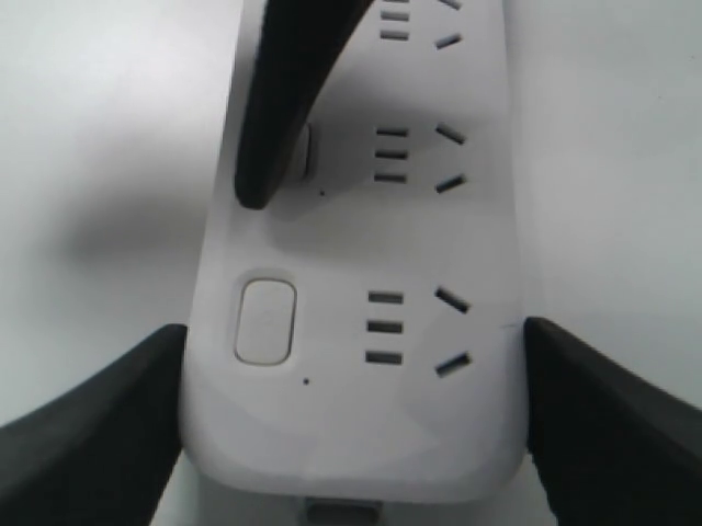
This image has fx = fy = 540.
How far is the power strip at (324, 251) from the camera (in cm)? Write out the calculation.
True span: about 6.9 cm
Edges: (202, 251), (518, 251)
Apparent span = 518 - 202 = 316 px
Distance from the camera = focal length * true span / apparent span = 540 * 6.9 / 316 = 11.8 cm
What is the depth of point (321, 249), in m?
0.117
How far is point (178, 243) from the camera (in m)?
0.148
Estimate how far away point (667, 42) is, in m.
0.182
